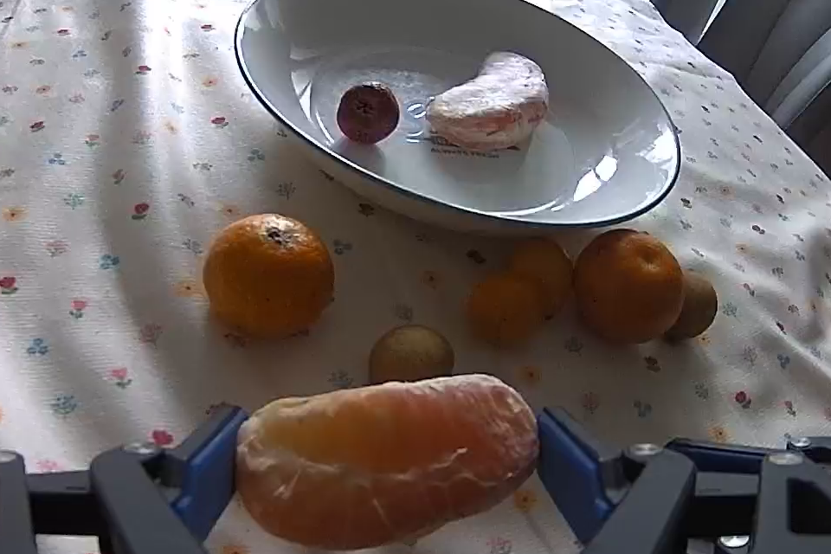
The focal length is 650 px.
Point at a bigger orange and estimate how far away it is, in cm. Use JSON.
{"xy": [266, 275], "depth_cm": 18.4}
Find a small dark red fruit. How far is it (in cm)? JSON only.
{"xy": [367, 115], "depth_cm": 26.1}
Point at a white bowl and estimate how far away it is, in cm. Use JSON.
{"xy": [602, 157], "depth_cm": 29.8}
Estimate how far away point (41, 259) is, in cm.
20.1
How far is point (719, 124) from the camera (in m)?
0.389
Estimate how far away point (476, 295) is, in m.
0.216
